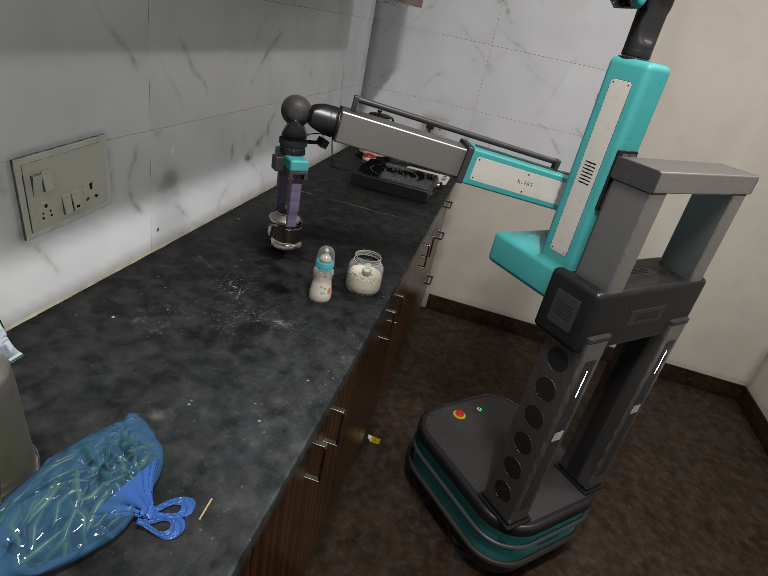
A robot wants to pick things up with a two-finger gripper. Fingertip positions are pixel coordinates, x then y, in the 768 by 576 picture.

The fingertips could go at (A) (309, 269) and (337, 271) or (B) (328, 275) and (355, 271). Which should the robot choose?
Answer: A

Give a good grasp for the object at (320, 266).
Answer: [[310, 268], [336, 273]]

